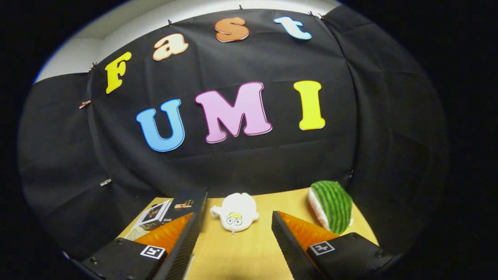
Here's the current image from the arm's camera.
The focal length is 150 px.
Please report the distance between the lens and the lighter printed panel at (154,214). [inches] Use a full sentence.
The distance between the lens and the lighter printed panel at (154,214) is 19.6 inches.
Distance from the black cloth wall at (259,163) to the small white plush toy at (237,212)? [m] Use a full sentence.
Measured in 3D, the distance from the small white plush toy at (237,212) to the black cloth wall at (259,163) is 0.382 metres.
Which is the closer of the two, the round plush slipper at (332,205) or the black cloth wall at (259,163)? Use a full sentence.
In the comparison between the round plush slipper at (332,205) and the black cloth wall at (259,163), the closer to the camera is the round plush slipper.
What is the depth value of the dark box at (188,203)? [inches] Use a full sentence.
The camera is separated from the dark box at (188,203) by 21.8 inches.
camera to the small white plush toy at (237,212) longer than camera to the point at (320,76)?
nope
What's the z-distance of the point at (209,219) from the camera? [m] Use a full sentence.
The range from the camera to the point at (209,219) is 0.590 metres.
